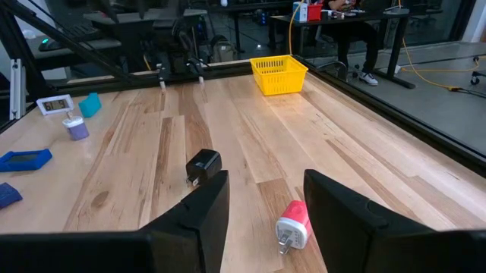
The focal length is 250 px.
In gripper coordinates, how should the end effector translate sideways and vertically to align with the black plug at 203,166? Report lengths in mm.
Left by 66 millimetres, then down by 87 millimetres.
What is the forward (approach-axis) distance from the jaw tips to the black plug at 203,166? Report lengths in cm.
Approximately 18.1 centimetres.
